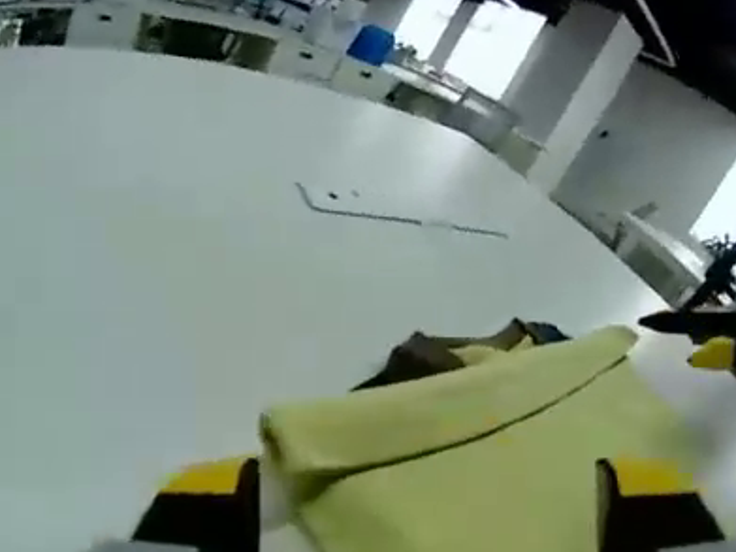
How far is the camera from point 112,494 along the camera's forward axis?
0.11m

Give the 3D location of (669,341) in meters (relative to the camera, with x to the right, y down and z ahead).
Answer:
(0.469, 0.100, 0.484)

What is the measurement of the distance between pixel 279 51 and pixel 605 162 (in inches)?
170.91

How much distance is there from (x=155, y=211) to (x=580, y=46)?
4798mm

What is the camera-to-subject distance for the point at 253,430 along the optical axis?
165 millimetres

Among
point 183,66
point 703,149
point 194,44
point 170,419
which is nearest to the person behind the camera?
point 170,419

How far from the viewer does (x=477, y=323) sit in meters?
0.31

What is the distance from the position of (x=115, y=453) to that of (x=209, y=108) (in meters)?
0.48

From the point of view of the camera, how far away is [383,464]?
0.543ft

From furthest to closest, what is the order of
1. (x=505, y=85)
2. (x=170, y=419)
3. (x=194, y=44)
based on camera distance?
(x=505, y=85) → (x=194, y=44) → (x=170, y=419)

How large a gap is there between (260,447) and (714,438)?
0.49 m

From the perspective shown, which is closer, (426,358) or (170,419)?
(170,419)

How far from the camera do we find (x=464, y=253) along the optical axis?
412mm

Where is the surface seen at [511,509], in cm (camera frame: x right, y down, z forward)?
(7.0, 12.0, 16.8)

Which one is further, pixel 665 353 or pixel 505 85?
pixel 505 85

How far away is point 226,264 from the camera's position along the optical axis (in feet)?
0.82

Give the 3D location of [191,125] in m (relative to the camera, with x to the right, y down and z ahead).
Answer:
(-0.214, -0.178, 0.415)

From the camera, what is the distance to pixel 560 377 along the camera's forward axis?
27.2cm

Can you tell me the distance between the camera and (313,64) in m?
2.05

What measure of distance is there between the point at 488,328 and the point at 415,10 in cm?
791.3

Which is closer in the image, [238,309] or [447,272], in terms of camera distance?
[238,309]

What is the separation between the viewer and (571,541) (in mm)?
158

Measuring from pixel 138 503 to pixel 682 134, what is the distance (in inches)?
217.32
